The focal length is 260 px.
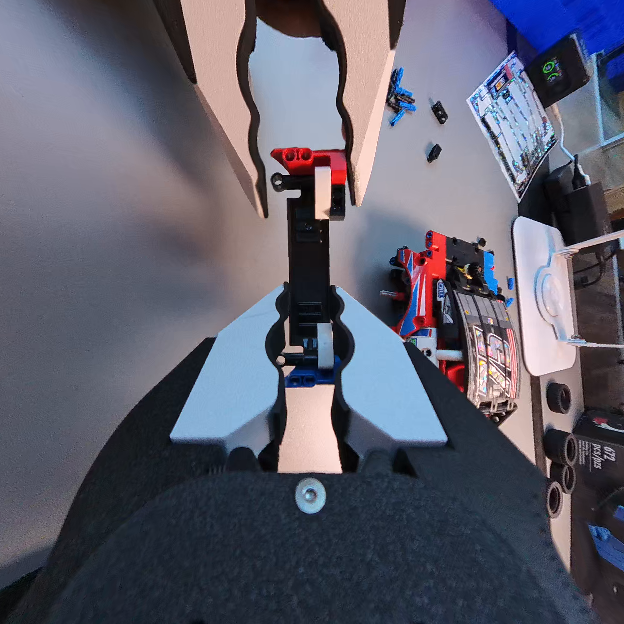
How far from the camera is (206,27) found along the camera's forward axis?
103 mm

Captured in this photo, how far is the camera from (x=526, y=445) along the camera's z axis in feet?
1.128

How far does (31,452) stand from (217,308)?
113 millimetres

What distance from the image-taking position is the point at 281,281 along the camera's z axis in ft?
0.648

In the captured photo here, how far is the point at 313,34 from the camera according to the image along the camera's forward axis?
14.5 centimetres

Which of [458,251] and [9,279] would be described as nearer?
[9,279]

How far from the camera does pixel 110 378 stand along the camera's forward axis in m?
0.145

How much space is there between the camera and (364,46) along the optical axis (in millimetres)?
106

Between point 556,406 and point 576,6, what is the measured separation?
58.5 centimetres

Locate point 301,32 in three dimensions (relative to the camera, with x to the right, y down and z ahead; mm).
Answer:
(-6, -153, 143)

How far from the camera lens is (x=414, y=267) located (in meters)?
0.208

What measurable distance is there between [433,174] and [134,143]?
0.930 feet

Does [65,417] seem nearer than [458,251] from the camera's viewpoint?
Yes

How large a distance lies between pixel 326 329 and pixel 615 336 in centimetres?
398.0

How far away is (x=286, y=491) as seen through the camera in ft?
0.164

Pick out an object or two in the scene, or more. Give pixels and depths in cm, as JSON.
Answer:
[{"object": "long black sub-assembly", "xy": [308, 270], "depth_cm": 15.1}, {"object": "sticker sheet", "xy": [513, 121], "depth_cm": 38.7}, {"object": "tabletop", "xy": [101, 169], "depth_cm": 15.0}]

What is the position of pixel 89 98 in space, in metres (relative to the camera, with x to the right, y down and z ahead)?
(-0.128, -0.122, 0.150)

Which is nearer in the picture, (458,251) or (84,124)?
(84,124)
